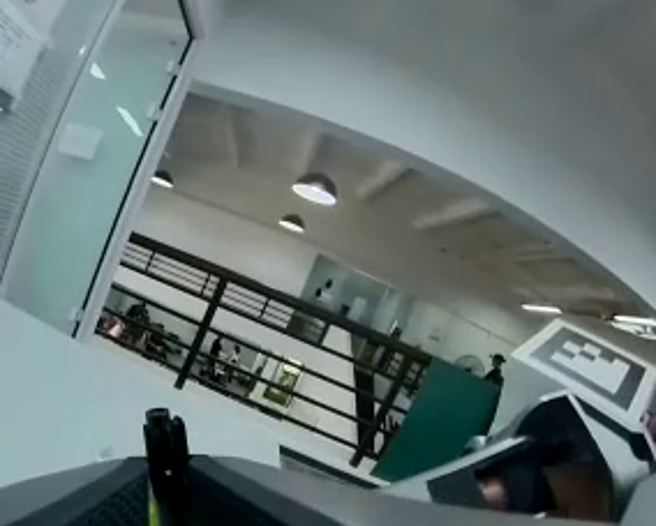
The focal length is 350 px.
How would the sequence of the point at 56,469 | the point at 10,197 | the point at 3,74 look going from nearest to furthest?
the point at 56,469, the point at 3,74, the point at 10,197

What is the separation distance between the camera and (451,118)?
260.5cm

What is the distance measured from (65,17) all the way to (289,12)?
196.5cm

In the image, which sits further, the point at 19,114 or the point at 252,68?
the point at 252,68

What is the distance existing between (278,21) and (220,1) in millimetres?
445

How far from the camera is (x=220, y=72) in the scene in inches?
87.91

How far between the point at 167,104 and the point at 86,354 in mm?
1989

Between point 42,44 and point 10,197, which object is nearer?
point 42,44

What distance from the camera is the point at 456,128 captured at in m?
2.608

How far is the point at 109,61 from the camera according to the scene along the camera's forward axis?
1.304 metres

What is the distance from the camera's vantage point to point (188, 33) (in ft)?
6.493

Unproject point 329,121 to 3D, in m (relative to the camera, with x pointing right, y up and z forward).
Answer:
(0.049, 0.951, 2.395)

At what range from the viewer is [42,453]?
0.230 meters

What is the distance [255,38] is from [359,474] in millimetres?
3114

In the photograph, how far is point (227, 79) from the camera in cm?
224.1

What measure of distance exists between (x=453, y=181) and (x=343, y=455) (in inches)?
82.28

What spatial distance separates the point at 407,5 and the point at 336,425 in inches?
128.75

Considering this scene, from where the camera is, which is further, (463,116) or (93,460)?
(463,116)

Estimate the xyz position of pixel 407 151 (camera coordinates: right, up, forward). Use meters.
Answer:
(0.563, 0.746, 2.503)

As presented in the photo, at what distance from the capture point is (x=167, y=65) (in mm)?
1915

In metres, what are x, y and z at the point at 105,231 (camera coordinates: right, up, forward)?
(-1.335, 0.220, 1.835)

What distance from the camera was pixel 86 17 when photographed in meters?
0.909

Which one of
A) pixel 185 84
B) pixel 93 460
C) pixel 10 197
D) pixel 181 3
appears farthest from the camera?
pixel 185 84
